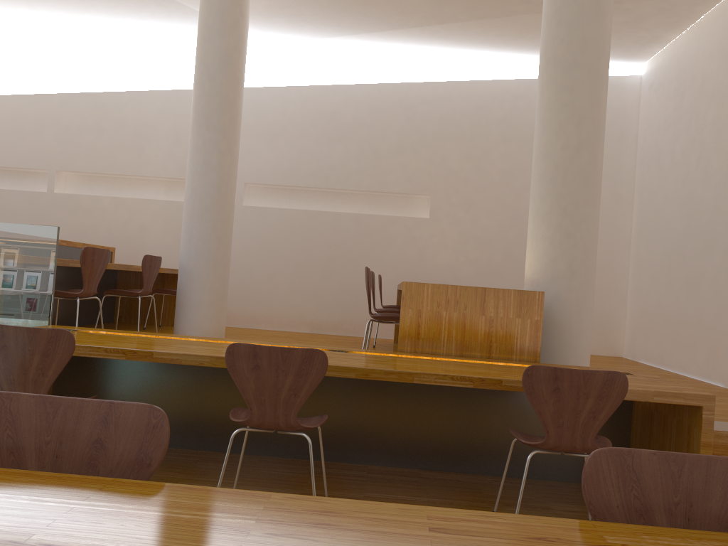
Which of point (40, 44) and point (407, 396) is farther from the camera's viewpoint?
point (40, 44)

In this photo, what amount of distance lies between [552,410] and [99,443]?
170 cm

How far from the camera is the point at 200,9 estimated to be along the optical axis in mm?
5380

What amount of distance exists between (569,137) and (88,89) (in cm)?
588

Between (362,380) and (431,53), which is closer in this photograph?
(362,380)

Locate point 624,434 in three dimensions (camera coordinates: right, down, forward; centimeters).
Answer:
(135, 84, 328)

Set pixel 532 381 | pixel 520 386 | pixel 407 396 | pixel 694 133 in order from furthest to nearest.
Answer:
pixel 694 133, pixel 407 396, pixel 520 386, pixel 532 381

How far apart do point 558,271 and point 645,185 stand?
3510 millimetres

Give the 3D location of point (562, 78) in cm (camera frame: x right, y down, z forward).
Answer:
(121, -118, 384)

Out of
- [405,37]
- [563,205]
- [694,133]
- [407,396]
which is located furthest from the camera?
[405,37]

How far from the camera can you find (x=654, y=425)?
9.84 ft

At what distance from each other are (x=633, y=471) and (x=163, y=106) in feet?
23.3

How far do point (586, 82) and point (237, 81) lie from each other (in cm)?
292

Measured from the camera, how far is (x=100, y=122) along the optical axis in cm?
725

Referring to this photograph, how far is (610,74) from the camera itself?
7122 mm

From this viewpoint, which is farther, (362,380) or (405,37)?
(405,37)

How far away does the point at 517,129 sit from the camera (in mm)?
7033

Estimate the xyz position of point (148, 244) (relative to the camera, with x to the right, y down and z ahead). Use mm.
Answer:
(-2452, -328, 7188)

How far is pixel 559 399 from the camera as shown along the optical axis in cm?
234

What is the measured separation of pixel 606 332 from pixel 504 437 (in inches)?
162

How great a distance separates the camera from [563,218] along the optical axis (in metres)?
3.80

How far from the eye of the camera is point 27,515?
2.75 ft

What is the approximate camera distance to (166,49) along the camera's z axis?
736 cm
